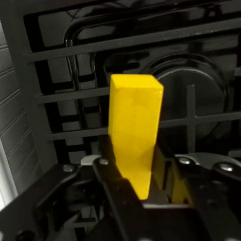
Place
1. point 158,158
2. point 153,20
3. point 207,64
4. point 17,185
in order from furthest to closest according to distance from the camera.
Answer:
point 17,185 → point 207,64 → point 153,20 → point 158,158

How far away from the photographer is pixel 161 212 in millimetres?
95

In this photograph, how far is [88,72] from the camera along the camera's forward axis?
319 mm

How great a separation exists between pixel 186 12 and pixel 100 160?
0.227 meters

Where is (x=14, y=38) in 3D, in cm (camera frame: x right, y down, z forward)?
(-11.7, -9.0, 25.8)

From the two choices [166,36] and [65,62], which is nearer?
[166,36]

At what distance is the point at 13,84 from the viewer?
0.440m

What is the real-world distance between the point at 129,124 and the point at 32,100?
176 millimetres

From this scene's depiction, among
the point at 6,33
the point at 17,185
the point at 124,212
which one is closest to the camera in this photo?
the point at 124,212

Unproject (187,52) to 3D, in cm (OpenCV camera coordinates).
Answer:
(8.2, -8.5, 32.1)

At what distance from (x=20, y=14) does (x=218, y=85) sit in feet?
0.819

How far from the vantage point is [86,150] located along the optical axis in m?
0.346

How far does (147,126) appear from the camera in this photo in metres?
0.152

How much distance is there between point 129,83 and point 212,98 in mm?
211

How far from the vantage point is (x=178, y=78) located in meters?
0.318

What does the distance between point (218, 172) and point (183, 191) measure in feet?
0.087

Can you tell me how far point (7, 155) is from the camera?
39.7cm

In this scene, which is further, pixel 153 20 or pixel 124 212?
pixel 153 20

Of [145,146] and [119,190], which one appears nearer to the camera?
[119,190]

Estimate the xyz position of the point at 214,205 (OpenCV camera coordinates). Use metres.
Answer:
(0.033, 0.030, 0.092)

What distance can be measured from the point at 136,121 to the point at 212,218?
0.076 metres

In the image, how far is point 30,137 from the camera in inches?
19.43

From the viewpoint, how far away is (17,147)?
17.15 inches
